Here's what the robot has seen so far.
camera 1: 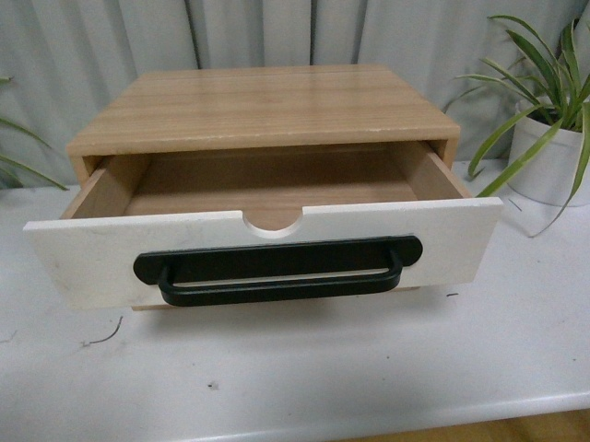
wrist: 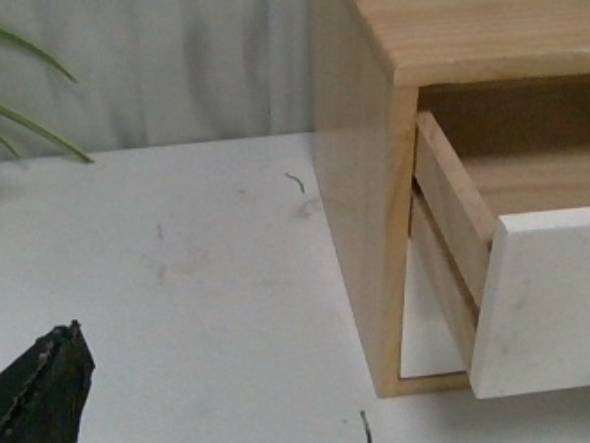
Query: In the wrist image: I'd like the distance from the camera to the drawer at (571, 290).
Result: Approximately 234 mm
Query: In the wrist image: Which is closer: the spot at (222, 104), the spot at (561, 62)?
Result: The spot at (561, 62)
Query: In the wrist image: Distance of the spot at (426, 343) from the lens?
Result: Approximately 390 mm
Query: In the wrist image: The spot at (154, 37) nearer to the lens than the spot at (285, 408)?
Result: No
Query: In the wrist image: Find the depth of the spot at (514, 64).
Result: Approximately 297 mm
